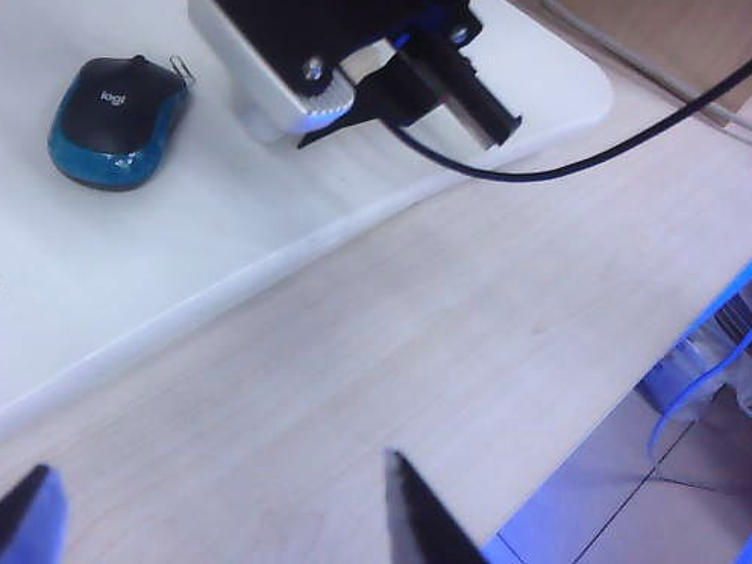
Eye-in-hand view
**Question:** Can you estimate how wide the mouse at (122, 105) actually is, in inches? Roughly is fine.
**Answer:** 2in

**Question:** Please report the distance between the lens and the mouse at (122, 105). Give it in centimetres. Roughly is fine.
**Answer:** 33cm

